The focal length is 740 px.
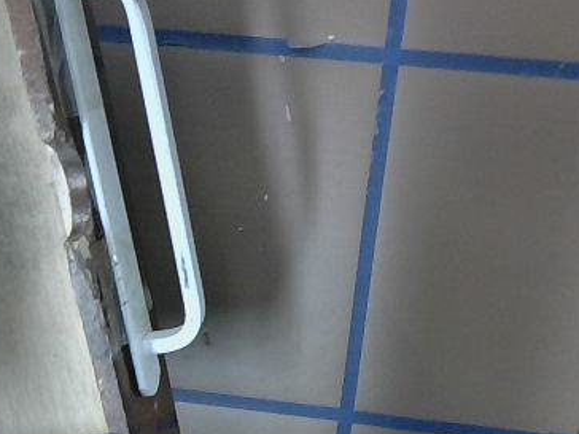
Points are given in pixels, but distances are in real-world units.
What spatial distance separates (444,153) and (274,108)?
0.355ft

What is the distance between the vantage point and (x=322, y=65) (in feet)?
1.50

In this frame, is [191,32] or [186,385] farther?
[186,385]

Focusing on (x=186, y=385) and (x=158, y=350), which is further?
(x=186, y=385)

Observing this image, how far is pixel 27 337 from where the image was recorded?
38.2cm

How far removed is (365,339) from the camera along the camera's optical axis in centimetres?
49.1

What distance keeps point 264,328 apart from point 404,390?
10.3 cm

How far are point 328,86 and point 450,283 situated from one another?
0.482 ft

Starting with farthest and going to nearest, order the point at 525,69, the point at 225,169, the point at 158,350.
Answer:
the point at 225,169 → the point at 525,69 → the point at 158,350

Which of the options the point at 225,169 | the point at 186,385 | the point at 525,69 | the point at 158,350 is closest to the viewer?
the point at 158,350

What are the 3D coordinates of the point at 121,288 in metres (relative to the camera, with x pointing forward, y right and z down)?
(0.324, -0.073, 0.031)

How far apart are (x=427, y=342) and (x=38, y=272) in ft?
0.82

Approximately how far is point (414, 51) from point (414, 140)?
2.07 inches

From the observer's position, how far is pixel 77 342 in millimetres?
380

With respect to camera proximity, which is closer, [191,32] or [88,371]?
[88,371]

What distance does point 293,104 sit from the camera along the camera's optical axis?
1.524ft

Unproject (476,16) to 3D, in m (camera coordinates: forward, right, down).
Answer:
(0.442, 0.109, -0.116)

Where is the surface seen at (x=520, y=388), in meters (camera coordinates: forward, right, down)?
(0.485, 0.153, 0.114)

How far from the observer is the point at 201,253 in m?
0.49

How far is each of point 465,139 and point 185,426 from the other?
0.27 m

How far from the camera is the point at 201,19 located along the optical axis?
1.512 feet

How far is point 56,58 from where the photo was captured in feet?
0.98

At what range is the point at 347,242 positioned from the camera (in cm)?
47.9
